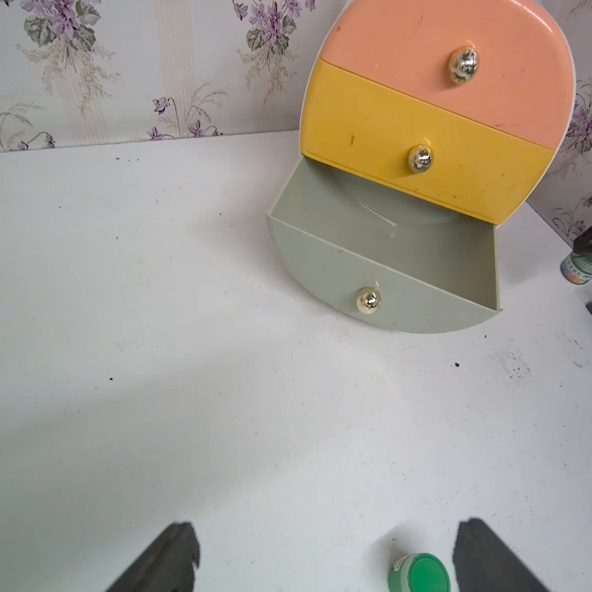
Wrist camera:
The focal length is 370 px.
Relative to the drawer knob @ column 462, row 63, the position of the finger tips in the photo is lower.
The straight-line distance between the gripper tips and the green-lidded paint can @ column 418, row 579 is 20.2cm.
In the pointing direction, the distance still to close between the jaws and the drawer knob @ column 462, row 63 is 26.9cm.
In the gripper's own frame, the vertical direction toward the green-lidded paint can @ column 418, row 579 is down.
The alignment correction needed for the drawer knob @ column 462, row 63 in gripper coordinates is 10.1cm right and 12.7cm up.
